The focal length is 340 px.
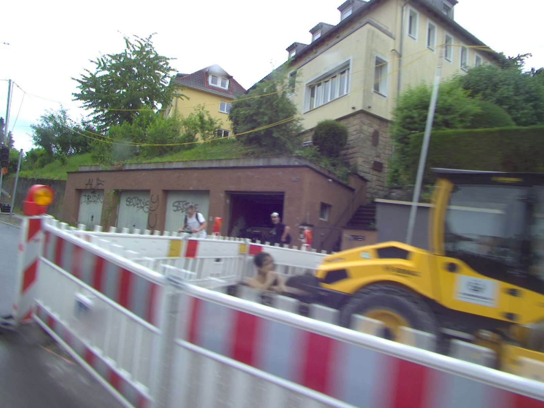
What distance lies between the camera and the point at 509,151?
25.5 ft

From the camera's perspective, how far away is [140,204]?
1371 cm

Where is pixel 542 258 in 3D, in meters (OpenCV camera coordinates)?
(3.29, 0.64, 3.95)

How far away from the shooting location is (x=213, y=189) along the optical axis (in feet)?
37.6

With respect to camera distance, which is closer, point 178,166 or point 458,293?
point 458,293

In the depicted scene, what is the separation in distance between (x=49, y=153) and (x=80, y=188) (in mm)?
10536

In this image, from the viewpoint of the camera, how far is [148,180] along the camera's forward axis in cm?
1308

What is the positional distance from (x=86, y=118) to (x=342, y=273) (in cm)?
2561

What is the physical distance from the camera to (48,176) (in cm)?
1769

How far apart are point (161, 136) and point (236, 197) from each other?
19.8ft

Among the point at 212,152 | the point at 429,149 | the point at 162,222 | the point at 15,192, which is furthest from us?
the point at 15,192

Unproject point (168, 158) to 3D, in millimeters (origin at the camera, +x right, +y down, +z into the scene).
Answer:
(-4528, -1902, 14937)

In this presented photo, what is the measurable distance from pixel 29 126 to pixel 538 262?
1115 inches

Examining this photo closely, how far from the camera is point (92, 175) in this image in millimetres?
15009

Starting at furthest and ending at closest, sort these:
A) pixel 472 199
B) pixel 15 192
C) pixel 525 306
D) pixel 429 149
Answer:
pixel 15 192 > pixel 429 149 > pixel 472 199 > pixel 525 306

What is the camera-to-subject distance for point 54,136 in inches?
924

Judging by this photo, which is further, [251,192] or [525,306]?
[251,192]

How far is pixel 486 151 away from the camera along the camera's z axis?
8013 mm

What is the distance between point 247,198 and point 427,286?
29.1 feet

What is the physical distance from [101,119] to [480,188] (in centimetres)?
3215

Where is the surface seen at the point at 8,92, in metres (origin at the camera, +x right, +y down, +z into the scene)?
(-12.22, -4.95, 16.17)

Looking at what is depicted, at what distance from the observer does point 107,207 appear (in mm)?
14273

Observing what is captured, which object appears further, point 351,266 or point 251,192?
point 251,192
